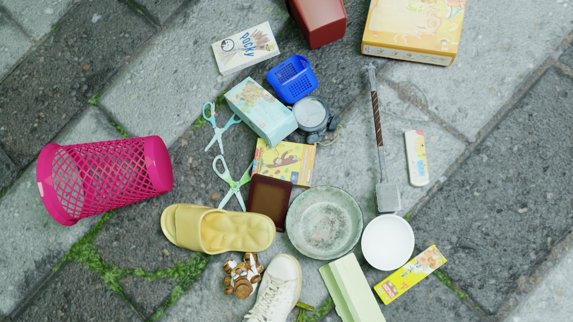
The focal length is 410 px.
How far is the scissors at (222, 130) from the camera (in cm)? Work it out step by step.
Edges: (206, 102), (206, 151)
Actual size across the view ~ 11.6 cm
Size in pixels = 151 - 102 = 49 px
Depth = focal length * actual size / size in pixels = 410 * 11.6 / 49 = 97.1 cm
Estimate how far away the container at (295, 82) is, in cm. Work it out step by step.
Edges: (272, 86), (309, 62)
Actual size across the view ~ 9.9 cm
Size in pixels = sqrt((309 - 272)**2 + (86 - 62)**2) = 44 px
Depth = focal length * actual size / size in pixels = 410 * 9.9 / 44 = 92.2 cm
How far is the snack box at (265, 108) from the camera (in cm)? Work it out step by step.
Edges: (235, 85), (287, 136)
Actual size across the view ~ 15.7 cm
Size in pixels = sqrt((287 - 235)**2 + (136 - 85)**2) = 73 px
Depth = focal length * actual size / size in pixels = 410 * 15.7 / 73 = 88.2 cm
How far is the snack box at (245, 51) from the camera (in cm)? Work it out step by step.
Edges: (215, 61), (274, 37)
Actual size across the view ~ 15.1 cm
Size in pixels = sqrt((274 - 215)**2 + (61 - 37)**2) = 64 px
Depth = focal length * actual size / size in pixels = 410 * 15.1 / 64 = 96.7 cm
